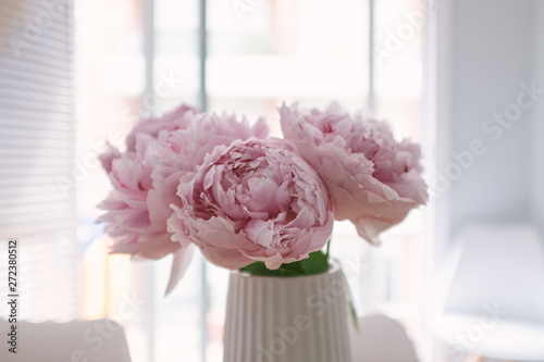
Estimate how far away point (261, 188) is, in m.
0.446
